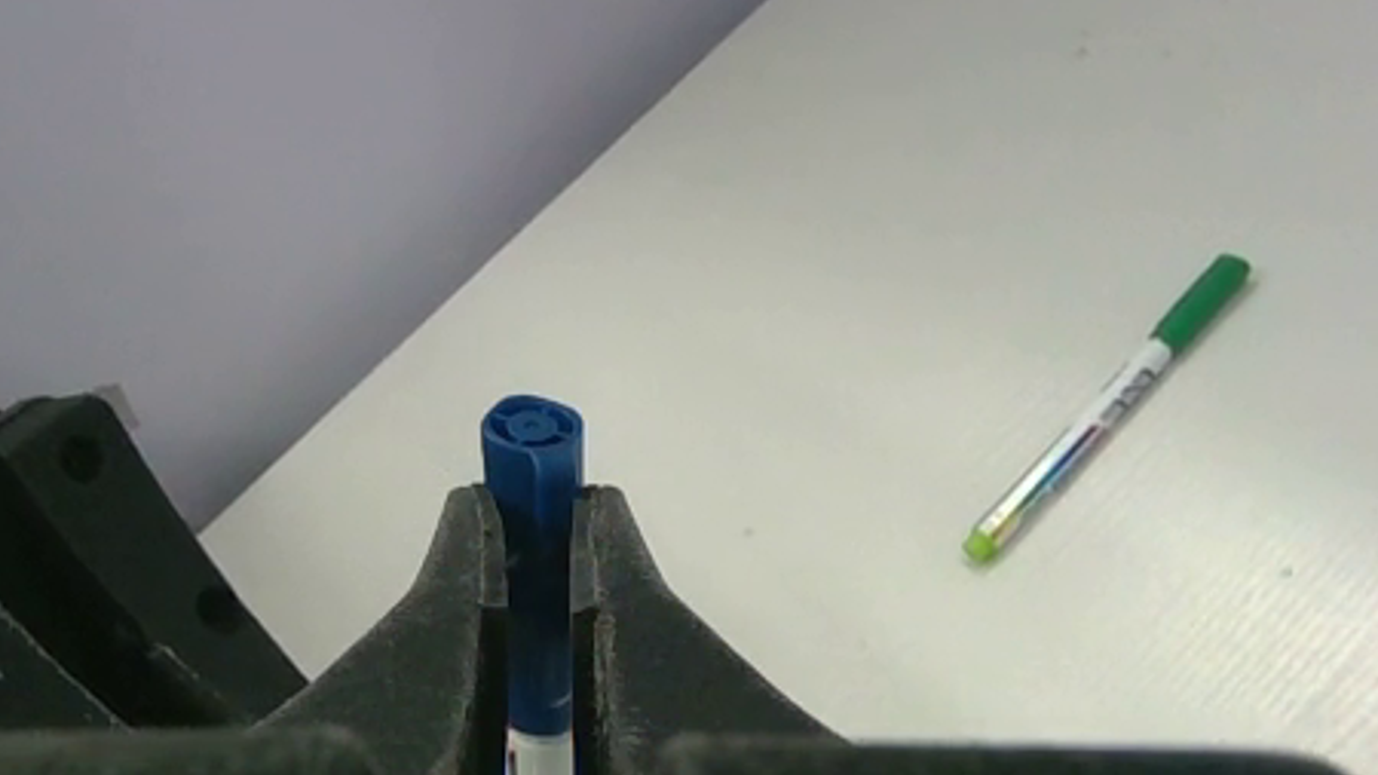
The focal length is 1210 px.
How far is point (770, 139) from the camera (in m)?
0.635
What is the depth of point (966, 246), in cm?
50.9
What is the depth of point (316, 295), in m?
0.715
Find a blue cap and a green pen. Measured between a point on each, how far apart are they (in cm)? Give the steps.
Blue cap: at (528, 433), depth ≈ 14.3 cm
Green pen: at (1217, 286), depth ≈ 41.8 cm
Gap across the image ≈ 23.9 cm
Depth gap = 41.8 - 14.3 = 27.5 cm
Straight-line distance = √(gap across the image² + depth gap²) = √(23.9² + 27.5²) = 36.4 cm
